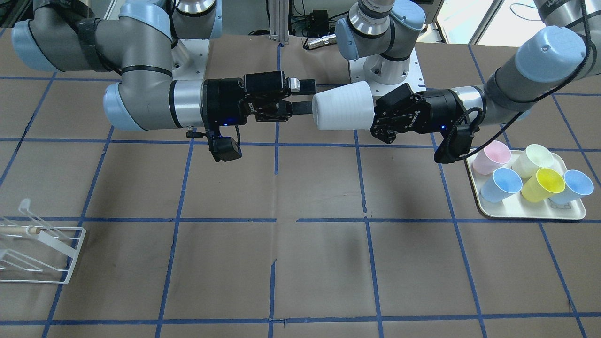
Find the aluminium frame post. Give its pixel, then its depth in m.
(278, 9), 1.090 m
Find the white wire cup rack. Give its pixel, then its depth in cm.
(31, 251), 78.1 cm
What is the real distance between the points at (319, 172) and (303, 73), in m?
0.387
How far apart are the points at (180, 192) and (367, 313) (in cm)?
56.4
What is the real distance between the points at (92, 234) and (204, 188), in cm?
28.5
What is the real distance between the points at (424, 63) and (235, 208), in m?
0.843
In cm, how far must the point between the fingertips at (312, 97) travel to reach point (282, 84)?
8.4
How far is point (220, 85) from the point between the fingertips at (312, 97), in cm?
14.7
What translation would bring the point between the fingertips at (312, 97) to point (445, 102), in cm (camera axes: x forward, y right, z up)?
1.4, 22.3, -0.4
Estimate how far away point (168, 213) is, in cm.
84.6
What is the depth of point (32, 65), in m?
0.503
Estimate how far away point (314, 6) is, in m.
2.355
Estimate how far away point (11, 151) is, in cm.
91.2
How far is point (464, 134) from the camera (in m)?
0.506
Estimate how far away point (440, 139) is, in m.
1.003
